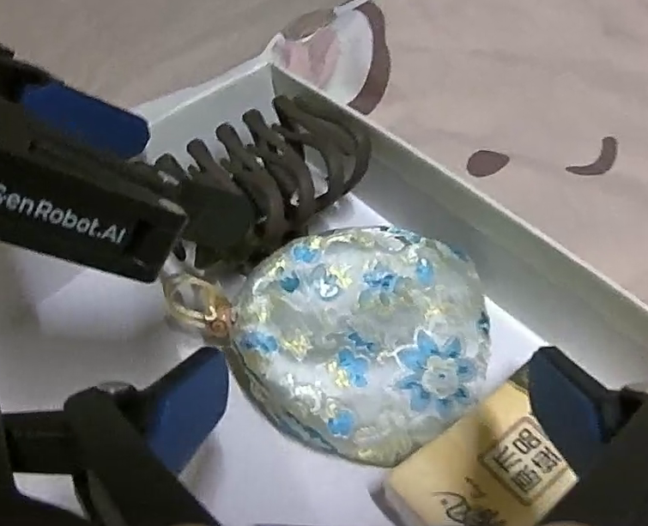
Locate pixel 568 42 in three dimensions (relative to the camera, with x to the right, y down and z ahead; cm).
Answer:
(14.2, -12.7, 33.7)

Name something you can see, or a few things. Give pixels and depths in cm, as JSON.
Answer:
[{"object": "tan carton", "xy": [491, 479], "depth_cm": 18.7}, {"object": "blue-flowered pouch", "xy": [370, 341], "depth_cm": 22.1}, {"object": "white shallow box", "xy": [542, 256], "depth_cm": 21.9}]

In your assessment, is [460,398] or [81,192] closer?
[81,192]

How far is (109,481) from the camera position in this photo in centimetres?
7.0

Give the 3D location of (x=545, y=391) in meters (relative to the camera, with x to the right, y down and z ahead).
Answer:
(0.045, 0.027, 0.125)

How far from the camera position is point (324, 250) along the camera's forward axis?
0.779ft

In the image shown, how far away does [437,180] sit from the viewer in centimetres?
24.4

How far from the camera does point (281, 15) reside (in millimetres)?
417

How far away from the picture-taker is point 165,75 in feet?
1.283

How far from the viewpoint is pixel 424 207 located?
0.257 meters

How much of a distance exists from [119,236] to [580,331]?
16.0 cm

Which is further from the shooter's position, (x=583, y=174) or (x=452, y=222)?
(x=583, y=174)

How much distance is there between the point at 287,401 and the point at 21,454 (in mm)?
131

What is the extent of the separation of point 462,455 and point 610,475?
0.427 ft

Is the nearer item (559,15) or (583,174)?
(583,174)

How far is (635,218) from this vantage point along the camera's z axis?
0.893 feet

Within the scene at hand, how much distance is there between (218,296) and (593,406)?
159mm

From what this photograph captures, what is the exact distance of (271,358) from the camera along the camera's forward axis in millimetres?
215
